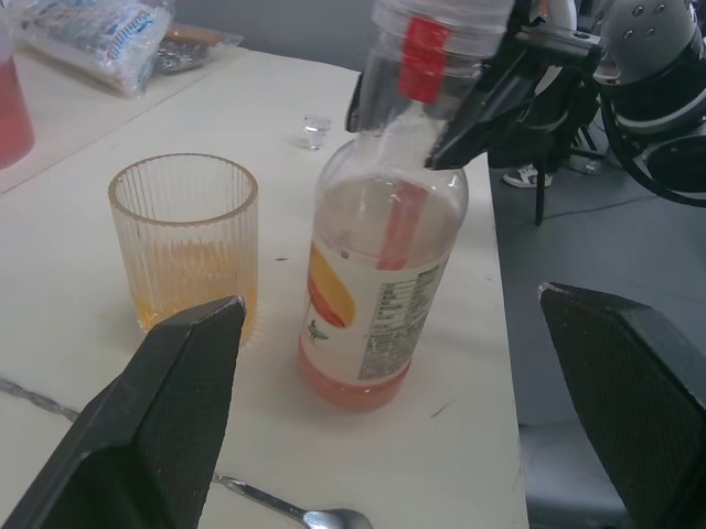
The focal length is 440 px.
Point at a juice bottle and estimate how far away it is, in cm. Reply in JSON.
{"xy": [388, 217], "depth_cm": 16.8}
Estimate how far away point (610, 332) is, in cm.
7.4
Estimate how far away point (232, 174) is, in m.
0.235
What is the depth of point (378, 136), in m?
0.162
